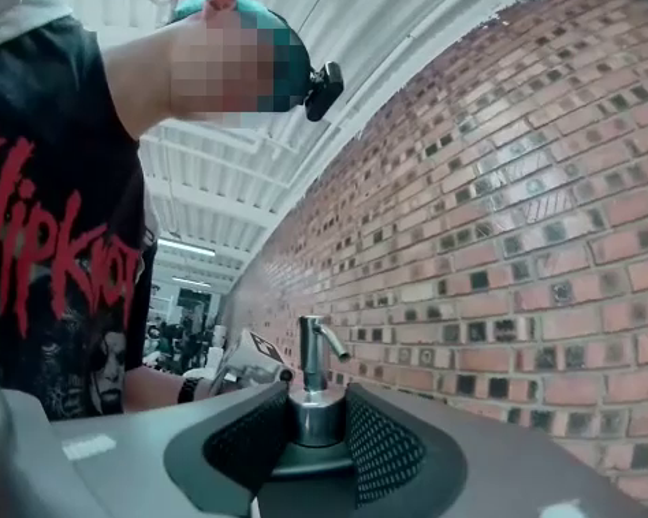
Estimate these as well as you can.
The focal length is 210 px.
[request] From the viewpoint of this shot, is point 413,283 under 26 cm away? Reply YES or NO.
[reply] NO.
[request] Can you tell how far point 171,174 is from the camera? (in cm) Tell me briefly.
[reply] 227 cm from the camera.
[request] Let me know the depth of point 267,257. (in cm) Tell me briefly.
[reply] 250 cm or so.
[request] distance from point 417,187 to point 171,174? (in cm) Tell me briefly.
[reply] approx 292 cm
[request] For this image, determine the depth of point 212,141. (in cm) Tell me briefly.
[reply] Point 212,141 sits about 185 cm away.
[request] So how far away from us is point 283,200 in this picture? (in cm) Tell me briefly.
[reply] Approximately 281 cm.
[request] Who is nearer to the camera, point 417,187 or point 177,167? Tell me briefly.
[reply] Point 417,187, by the look of it.
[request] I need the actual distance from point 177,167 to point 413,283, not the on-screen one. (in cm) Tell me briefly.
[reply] It's about 288 cm.
